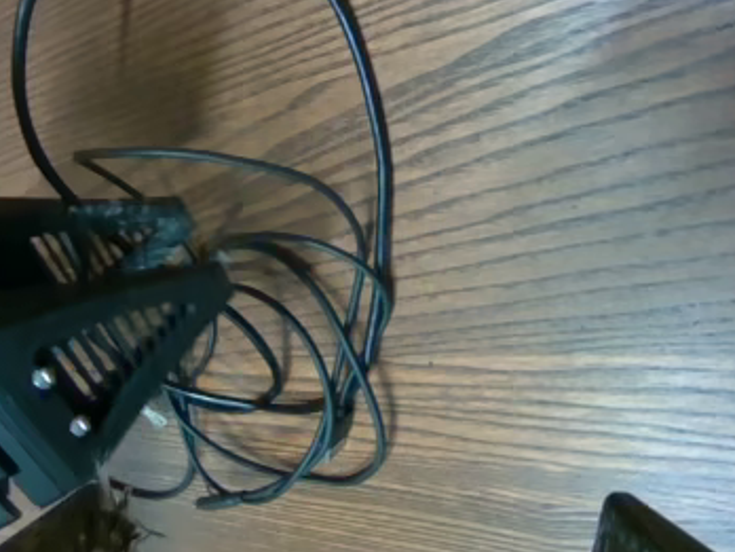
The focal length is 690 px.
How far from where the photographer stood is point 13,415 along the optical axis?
19.0 cm

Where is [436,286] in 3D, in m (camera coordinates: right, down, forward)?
(0.027, 0.004, 0.273)

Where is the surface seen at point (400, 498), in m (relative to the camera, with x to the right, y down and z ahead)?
(0.016, 0.109, 0.336)

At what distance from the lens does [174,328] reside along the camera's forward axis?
8.69 inches

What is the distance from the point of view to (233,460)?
392 millimetres

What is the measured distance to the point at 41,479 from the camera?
0.20 m

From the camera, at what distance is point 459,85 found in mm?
234

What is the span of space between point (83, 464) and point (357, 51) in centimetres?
16.4

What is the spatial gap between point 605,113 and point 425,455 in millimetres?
175

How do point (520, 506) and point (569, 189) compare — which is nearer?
point (569, 189)

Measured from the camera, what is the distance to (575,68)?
21.3cm

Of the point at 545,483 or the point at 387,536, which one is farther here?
the point at 387,536

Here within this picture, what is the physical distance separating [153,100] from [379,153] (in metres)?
0.12

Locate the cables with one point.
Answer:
(338, 256)

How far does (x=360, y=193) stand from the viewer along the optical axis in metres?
0.27

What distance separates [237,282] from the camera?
32.8cm

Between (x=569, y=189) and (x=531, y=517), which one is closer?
(x=569, y=189)

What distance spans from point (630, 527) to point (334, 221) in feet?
0.70
